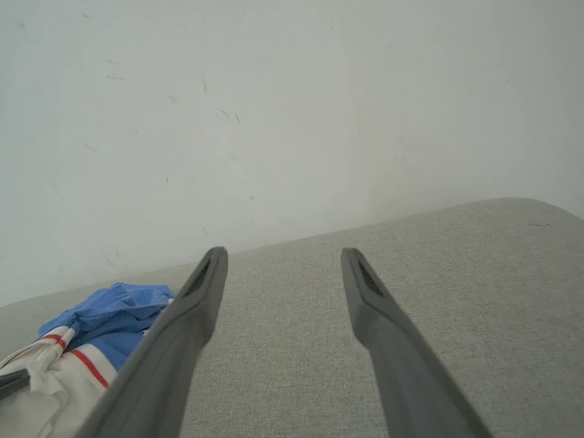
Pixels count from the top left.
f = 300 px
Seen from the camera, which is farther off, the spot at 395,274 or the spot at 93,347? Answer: The spot at 395,274
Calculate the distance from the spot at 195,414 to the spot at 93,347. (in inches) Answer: 3.9 inches
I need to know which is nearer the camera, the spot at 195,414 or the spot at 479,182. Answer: The spot at 195,414
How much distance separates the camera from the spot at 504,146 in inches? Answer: 20.3 inches
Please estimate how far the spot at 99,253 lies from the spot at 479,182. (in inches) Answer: 31.8 inches
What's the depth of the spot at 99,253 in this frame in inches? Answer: 26.5 inches
